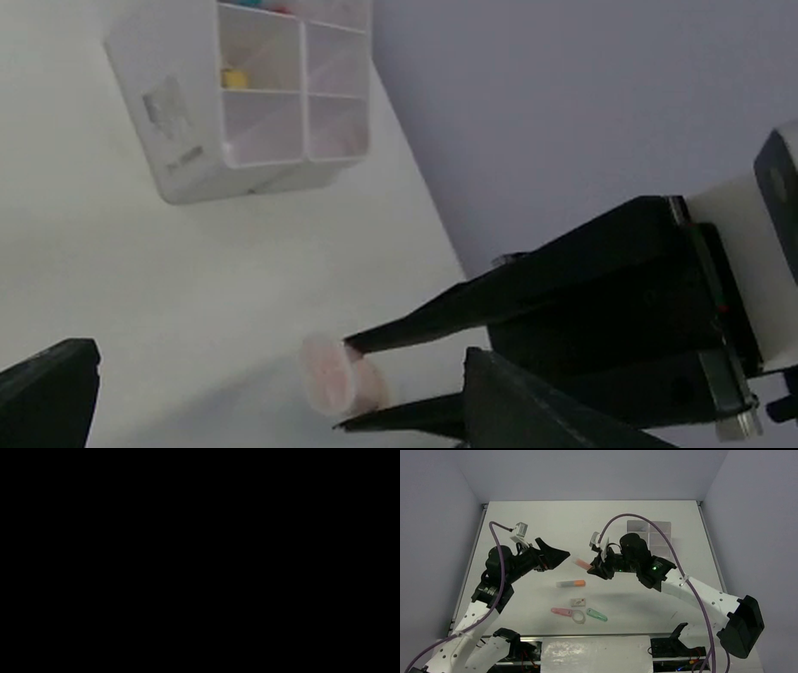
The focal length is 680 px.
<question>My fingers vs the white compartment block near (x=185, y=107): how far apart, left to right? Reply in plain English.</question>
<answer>Roughly 0.078 meters left for the white compartment block near (x=185, y=107).</answer>
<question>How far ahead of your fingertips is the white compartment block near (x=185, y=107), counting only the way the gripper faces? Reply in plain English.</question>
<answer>It's 0.311 meters.</answer>
